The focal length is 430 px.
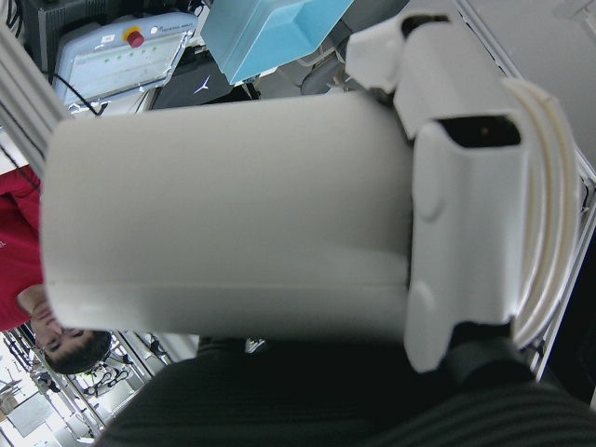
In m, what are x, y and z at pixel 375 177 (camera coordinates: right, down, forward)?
(0.018, -0.012, 0.104)

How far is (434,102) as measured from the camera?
0.085 meters

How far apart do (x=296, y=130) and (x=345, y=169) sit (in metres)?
0.017

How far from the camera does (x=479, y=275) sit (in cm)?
8.5

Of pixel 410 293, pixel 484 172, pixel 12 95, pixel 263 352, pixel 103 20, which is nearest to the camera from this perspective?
pixel 484 172

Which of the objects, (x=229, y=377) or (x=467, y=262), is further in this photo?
(x=229, y=377)

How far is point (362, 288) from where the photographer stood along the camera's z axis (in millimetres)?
109

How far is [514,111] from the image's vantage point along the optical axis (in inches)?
3.21

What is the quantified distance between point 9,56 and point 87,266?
444mm

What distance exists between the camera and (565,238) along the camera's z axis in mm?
103

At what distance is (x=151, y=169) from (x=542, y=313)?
10.7cm

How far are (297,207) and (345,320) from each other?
0.115 feet

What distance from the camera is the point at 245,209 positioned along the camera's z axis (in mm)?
107

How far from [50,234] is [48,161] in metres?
0.023

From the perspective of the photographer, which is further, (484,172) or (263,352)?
(263,352)

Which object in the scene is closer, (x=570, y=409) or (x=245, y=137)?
(x=570, y=409)

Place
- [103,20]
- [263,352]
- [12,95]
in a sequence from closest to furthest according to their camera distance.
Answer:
[263,352]
[12,95]
[103,20]

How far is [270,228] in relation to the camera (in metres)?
0.107

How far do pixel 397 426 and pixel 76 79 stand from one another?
0.885 meters

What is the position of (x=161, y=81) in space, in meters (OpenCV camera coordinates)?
(-0.331, -0.349, 1.037)

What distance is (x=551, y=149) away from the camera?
101 mm

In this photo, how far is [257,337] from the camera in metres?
0.132

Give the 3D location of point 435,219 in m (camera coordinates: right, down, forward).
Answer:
(0.027, -0.001, 0.086)
